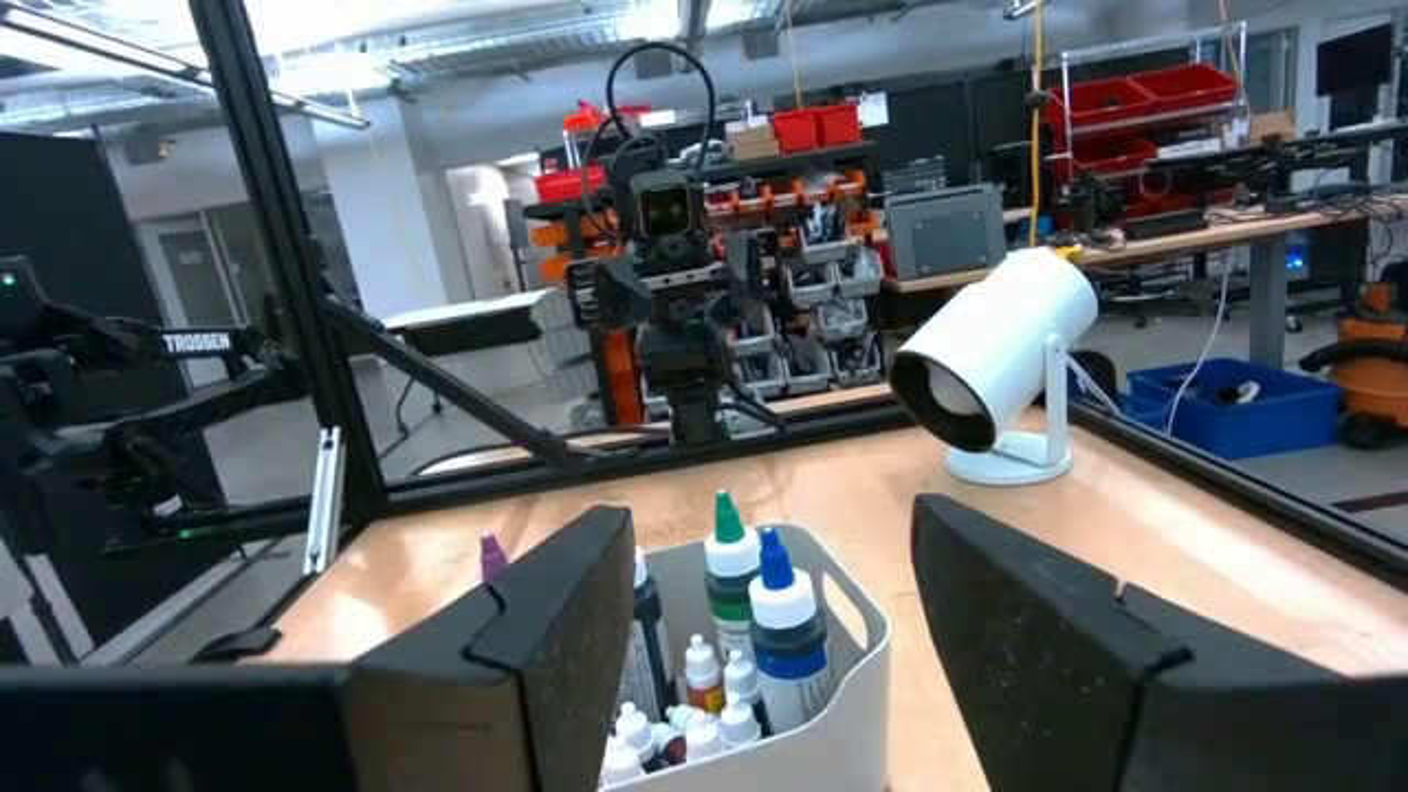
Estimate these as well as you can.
* **the white cylinder at (x=971, y=364)_width:** 4.0 in.
* **object length the white cylinder at (x=971, y=364):** 6.9 in.
* **the white cylinder at (x=971, y=364) distance to camera:** 21.4 in.
